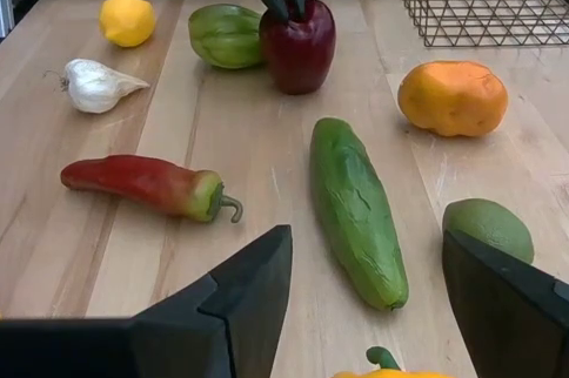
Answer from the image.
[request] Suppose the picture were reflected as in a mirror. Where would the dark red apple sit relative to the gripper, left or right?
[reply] right
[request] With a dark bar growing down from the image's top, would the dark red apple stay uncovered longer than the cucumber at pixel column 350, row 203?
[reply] no
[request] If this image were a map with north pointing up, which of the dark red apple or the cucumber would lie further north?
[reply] the dark red apple
